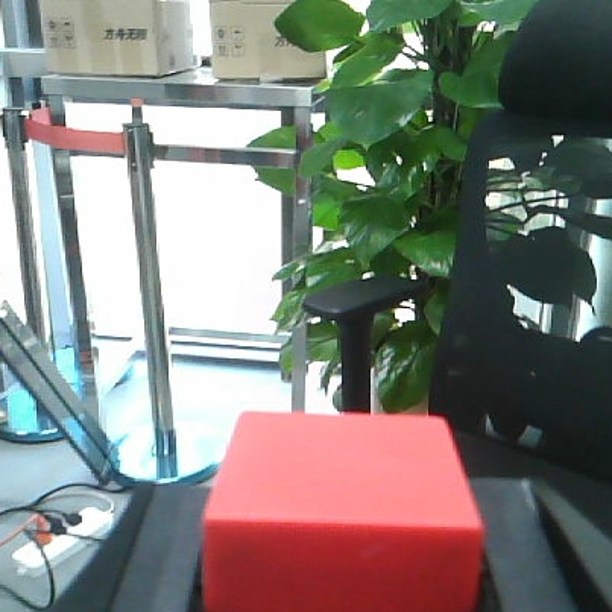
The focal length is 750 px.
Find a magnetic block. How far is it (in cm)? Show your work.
Pixel: (340, 565)
Opposite edges: (204, 564), (480, 564)
Size in the image = 480 - 204 = 276 px
Physical size ≈ 3.0 cm
Depth = focal length × physical size / size in the image = 750 × 3.0 / 276 = 8.2 cm
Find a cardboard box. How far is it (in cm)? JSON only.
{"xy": [249, 49], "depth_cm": 169.5}
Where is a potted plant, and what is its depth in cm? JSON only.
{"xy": [412, 82], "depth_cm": 136.6}
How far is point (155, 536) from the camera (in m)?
0.088
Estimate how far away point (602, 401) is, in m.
1.154
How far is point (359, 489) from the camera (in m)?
0.086
